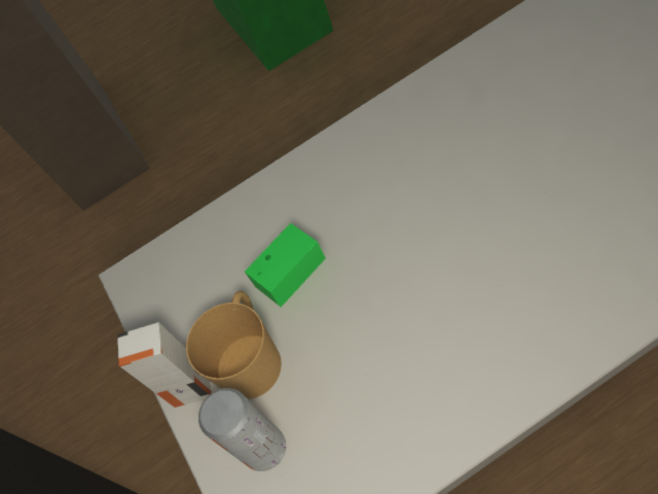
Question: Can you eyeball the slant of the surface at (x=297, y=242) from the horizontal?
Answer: Roughly 0°.

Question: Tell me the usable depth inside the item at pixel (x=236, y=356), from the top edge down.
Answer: Roughly 7.9 cm.

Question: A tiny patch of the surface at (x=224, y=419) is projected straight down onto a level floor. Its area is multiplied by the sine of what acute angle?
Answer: Roughly 90°.

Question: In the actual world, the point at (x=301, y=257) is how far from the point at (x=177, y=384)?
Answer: Roughly 20.9 cm.

